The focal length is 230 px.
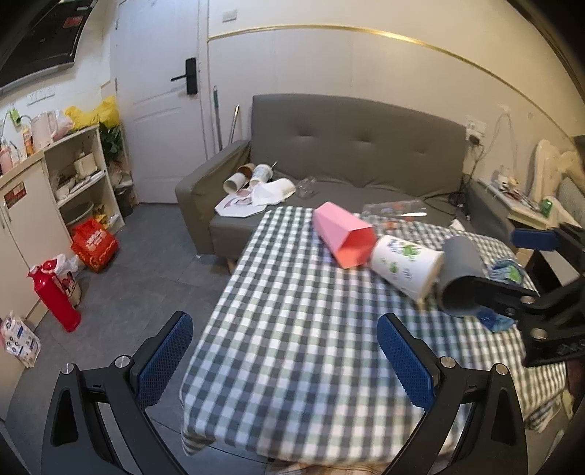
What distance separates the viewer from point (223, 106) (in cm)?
111.1

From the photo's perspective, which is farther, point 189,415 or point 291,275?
point 291,275

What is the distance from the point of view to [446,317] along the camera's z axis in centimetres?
22.5

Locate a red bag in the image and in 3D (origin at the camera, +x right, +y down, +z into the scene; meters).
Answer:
(94, 244), at (-1.112, 0.020, 0.907)

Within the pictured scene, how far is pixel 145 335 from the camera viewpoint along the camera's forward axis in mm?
707

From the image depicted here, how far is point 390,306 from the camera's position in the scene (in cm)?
24.6

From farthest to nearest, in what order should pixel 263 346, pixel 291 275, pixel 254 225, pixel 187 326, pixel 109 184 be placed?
pixel 109 184 → pixel 254 225 → pixel 291 275 → pixel 263 346 → pixel 187 326

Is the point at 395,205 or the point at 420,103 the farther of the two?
the point at 420,103

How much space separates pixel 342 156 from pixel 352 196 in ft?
0.73

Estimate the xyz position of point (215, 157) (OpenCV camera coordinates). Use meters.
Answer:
(-0.357, -0.377, 0.969)

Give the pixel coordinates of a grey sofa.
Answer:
(347, 146)

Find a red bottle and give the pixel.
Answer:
(55,296)

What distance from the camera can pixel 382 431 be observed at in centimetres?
12.7

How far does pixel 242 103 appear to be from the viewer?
1087mm

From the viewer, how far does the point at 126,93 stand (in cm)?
106.9

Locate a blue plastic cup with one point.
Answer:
[507, 274]

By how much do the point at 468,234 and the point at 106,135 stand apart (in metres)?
1.97

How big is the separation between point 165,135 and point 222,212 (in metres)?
0.94

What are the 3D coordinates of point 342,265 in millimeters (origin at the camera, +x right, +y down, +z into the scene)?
(67, 38, 296)

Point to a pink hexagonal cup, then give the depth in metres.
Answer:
(344, 237), 0.274 metres

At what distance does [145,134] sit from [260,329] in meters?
1.71

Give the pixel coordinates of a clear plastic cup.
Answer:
(394, 212)

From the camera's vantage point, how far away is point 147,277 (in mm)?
967
